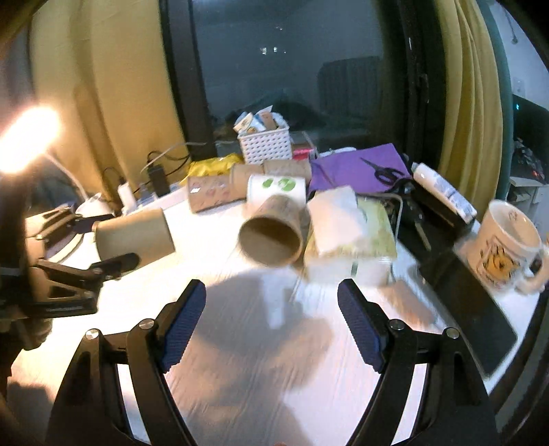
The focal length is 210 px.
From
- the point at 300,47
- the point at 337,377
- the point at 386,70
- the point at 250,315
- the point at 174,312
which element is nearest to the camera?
the point at 174,312

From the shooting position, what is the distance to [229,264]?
0.268 meters

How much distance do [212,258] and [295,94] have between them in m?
0.513

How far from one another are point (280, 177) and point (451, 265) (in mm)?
266

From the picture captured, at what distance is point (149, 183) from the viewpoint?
1.401 ft

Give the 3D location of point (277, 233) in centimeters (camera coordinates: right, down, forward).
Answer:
(0.7, 1.1, 28.0)

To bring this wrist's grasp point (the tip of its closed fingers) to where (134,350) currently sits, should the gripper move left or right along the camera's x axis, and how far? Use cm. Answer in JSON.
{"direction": "left", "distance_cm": 5.0}

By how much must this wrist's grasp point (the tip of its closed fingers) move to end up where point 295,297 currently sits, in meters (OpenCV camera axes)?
(0.024, 0.040, 0.083)

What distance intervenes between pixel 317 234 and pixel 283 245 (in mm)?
77

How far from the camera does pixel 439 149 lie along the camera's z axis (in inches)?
24.01

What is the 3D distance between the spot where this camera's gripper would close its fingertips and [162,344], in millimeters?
80

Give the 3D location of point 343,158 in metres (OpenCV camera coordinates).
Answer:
(0.146, -0.136, 0.399)

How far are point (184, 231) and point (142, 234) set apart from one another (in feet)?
0.578

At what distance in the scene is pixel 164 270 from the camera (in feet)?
0.898

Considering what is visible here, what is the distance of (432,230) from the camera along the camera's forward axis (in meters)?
0.222

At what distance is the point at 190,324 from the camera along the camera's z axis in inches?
3.49

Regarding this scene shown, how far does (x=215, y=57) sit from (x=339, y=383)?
0.626 m

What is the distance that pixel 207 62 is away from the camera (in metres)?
0.382

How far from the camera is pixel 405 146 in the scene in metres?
0.739

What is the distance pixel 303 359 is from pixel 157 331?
0.137 metres

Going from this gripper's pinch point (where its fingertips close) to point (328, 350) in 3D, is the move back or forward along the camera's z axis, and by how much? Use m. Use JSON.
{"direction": "forward", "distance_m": 0.029}

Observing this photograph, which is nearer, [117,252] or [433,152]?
[117,252]

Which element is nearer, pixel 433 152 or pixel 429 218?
pixel 429 218

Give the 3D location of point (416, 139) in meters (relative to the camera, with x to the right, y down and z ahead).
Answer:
(0.600, -0.358, 0.676)

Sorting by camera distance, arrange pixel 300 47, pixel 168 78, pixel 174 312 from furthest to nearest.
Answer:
1. pixel 300 47
2. pixel 168 78
3. pixel 174 312

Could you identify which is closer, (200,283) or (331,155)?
(200,283)

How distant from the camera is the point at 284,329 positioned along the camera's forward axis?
18.4 centimetres
